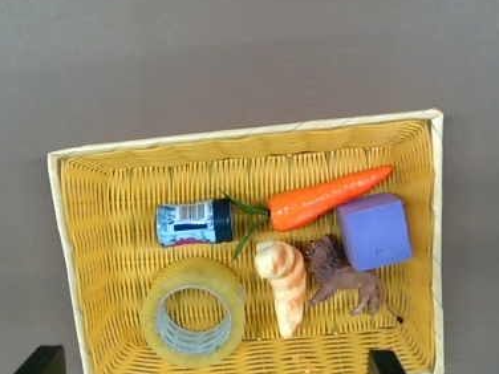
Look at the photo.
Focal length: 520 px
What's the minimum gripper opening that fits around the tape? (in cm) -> 11.0
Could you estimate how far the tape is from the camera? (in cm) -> 56.2
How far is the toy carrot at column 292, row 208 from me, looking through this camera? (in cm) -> 53.6
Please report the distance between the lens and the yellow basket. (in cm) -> 56.5
